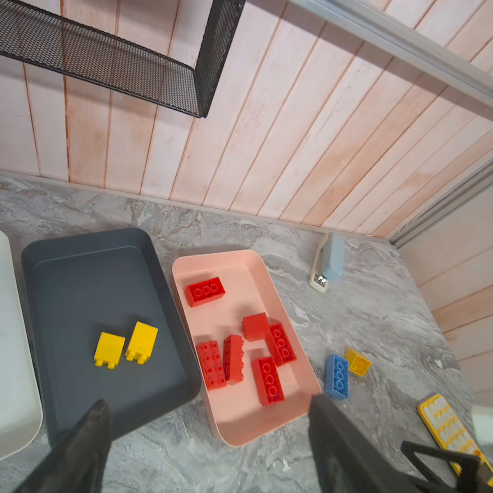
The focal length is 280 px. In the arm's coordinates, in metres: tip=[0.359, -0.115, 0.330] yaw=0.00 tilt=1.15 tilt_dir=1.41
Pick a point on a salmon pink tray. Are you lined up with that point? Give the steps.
Salmon pink tray: pixel (238, 416)
Going straight down, the gripper lands at: (120, 463)
Gap right in the picture ~ 0.158 m
Gap up in the picture ~ 0.053 m
Picture right, in the arm's axes = (cos(yaw), sin(yaw)) = (cos(0.00), sin(0.00)) = (1.000, 0.000)
Picture up, in the arm's axes = (-sin(yaw), cos(yaw)) = (0.000, 1.000)
Move = gap right * picture right + gap up * picture up = 0.158 * (1.000, 0.000) + 0.053 * (0.000, 1.000) = (0.158, 0.053) m
Goal = tip + move = (0.359, -0.115) + (0.158, 0.053) = (0.517, -0.062) m
Length of the move = sqrt(0.158**2 + 0.053**2) = 0.167 m
Lined up (within 0.02 m)? 0.167 >= 0.02, so no
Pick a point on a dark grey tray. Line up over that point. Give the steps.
Dark grey tray: pixel (96, 281)
Going straight down, the gripper lands at: (120, 463)
Gap right in the picture ~ -0.079 m
Gap up in the picture ~ 0.220 m
Picture right, in the arm's axes = (cos(yaw), sin(yaw)) = (cos(0.00), sin(0.00)) = (1.000, 0.000)
Picture up, in the arm's axes = (-sin(yaw), cos(yaw)) = (0.000, 1.000)
Move = gap right * picture right + gap up * picture up = -0.079 * (1.000, 0.000) + 0.220 * (0.000, 1.000) = (-0.079, 0.220) m
Goal = tip + move = (0.359, -0.115) + (-0.079, 0.220) = (0.280, 0.105) m
Length of the move = sqrt((-0.079)**2 + 0.220**2) = 0.234 m
Lined up to begin with (within 0.02 m)? 0.234 >= 0.02, so no
